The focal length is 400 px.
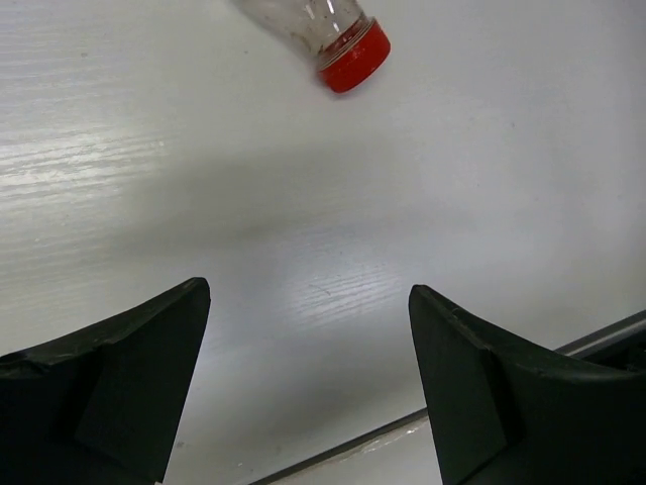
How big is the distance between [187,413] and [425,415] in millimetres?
172

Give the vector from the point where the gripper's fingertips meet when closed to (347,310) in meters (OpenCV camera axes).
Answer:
(0.022, 0.026, 0.111)

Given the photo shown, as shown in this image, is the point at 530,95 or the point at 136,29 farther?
the point at 530,95

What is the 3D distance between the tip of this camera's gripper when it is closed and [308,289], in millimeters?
99

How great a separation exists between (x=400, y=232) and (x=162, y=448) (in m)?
0.196

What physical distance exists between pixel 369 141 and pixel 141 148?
0.433 ft

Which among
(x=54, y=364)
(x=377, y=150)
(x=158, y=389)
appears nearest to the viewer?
(x=54, y=364)

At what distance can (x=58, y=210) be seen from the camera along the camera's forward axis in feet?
0.630

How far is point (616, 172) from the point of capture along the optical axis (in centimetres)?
34.1

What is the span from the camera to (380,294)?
26.8 centimetres

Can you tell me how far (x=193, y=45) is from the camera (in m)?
0.204

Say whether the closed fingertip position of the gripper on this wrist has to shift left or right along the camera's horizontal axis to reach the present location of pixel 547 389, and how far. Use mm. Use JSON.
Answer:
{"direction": "right", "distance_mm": 39}

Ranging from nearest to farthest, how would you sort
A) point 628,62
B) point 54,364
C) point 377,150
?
point 54,364 < point 377,150 < point 628,62

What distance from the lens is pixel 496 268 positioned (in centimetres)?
30.4

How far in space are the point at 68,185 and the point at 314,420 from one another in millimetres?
201

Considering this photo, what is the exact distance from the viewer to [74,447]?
0.233ft

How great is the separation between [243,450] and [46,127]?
0.210 metres

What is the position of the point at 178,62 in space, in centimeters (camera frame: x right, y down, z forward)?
(-7.4, -9.4, 20.2)

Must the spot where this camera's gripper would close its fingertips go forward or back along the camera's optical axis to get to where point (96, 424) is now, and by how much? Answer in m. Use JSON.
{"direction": "back", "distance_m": 0.072}

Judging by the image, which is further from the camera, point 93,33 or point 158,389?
point 93,33

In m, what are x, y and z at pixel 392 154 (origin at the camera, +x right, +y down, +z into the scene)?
(0.045, -0.060, 0.256)

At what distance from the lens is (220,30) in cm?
20.7

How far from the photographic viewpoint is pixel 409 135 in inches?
10.21

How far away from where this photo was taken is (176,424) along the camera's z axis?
11.9 cm

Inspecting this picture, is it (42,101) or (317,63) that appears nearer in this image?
(42,101)

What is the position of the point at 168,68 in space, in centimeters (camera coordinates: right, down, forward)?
(-7.9, -9.1, 20.1)

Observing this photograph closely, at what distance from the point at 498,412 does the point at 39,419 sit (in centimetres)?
7.9
